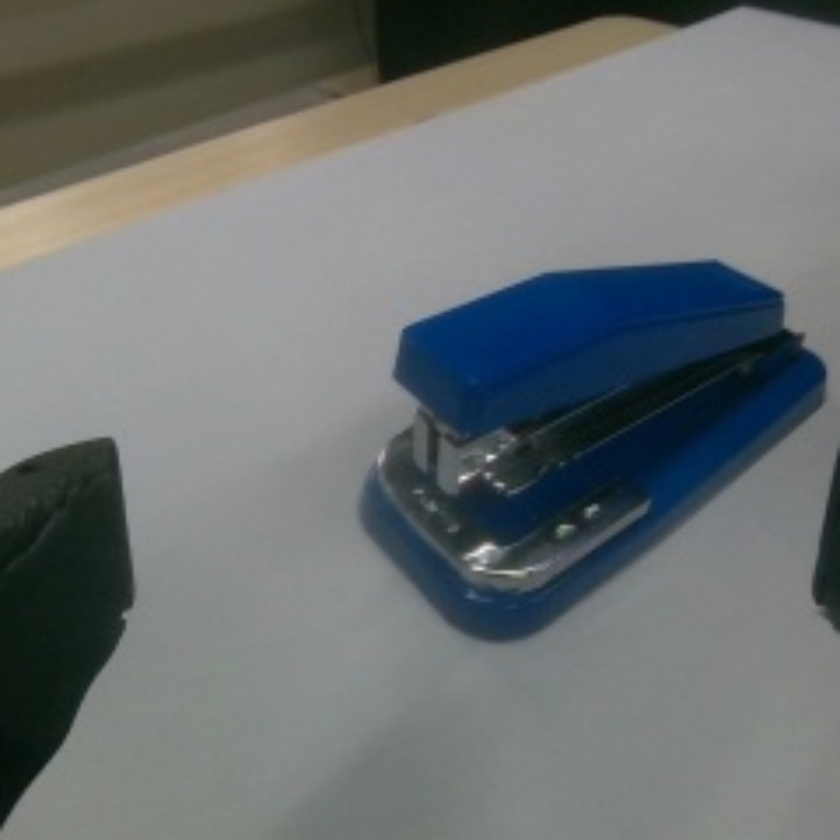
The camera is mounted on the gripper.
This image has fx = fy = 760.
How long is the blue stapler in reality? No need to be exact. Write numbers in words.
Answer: Eleven centimetres
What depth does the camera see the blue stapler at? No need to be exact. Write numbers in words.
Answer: Sixteen centimetres
